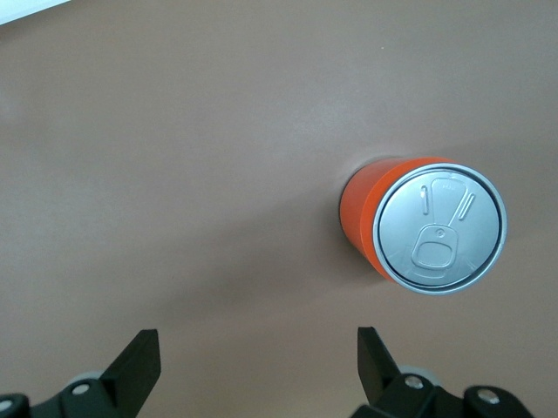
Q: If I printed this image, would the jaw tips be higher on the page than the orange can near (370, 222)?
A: no
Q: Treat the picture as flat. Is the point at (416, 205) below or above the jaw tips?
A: above
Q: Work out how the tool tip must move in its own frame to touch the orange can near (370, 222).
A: 12.7 cm to the right, 1.4 cm up and 26.4 cm forward
